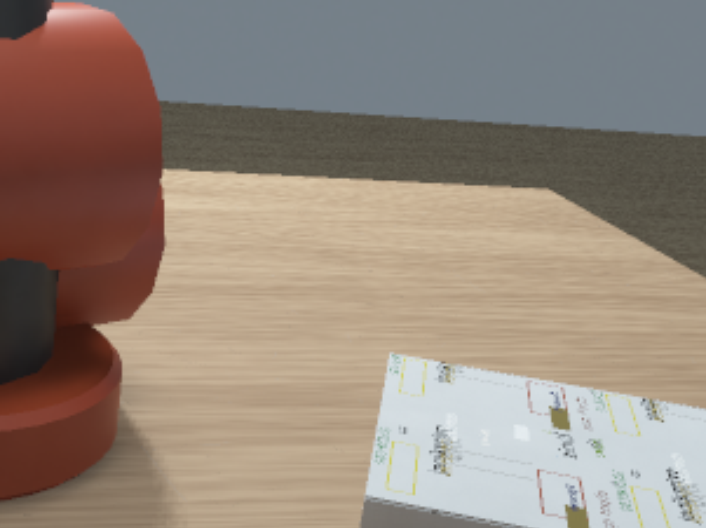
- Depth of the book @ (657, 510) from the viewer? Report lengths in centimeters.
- 45.4 cm.
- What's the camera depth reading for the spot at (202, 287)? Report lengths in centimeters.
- It's 68.0 cm away.
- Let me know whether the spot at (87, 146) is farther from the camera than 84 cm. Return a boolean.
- false
